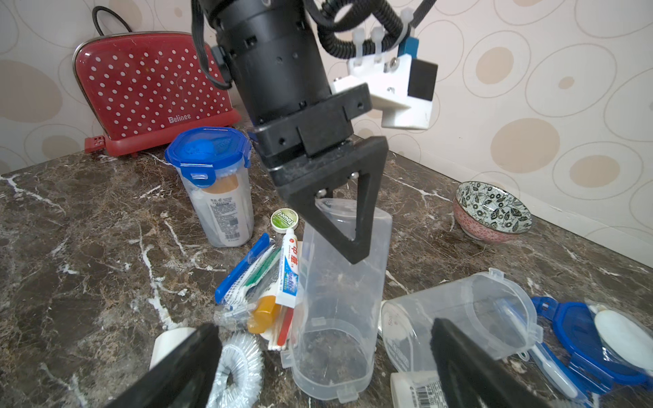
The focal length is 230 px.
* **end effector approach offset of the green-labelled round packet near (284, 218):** 26.6 cm
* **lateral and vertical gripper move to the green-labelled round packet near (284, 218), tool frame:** left by 7.1 cm; down by 10.4 cm
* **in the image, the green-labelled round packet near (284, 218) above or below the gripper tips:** above
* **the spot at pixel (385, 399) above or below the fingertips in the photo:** below
